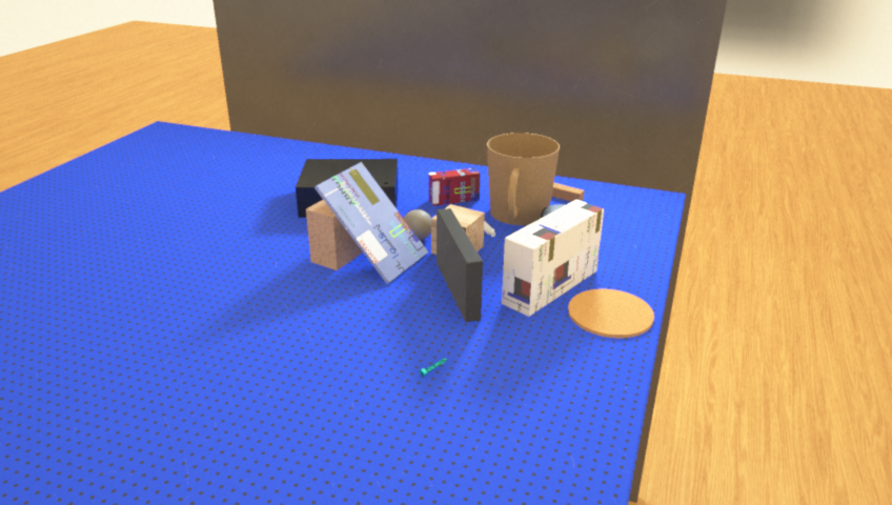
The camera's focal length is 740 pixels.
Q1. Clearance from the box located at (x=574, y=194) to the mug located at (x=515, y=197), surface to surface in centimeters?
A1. 3.2

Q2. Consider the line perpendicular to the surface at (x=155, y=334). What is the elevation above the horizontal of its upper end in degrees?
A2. 90

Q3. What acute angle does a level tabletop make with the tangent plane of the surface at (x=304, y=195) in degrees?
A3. 90

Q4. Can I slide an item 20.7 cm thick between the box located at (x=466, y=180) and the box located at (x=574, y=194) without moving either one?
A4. No

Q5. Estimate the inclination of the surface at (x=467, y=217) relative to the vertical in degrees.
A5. 89

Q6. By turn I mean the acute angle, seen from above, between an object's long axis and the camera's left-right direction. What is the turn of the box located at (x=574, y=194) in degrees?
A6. 34

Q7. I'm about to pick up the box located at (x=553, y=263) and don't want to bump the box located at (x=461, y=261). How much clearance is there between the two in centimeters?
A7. 3.1

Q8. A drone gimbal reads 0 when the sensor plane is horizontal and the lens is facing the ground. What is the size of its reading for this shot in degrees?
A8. 62

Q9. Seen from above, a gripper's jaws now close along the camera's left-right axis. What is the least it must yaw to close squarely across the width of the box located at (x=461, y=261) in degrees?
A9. 14

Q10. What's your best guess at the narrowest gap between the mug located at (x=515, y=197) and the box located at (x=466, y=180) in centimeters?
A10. 2.3

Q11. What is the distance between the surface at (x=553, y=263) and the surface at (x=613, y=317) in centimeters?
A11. 8.5

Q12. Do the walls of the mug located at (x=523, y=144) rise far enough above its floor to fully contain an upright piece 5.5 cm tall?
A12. Yes

